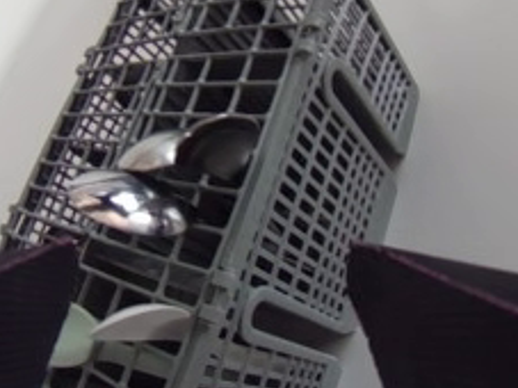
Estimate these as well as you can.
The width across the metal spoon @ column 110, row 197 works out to 1.7 cm.
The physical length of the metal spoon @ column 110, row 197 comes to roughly 3.9 cm.
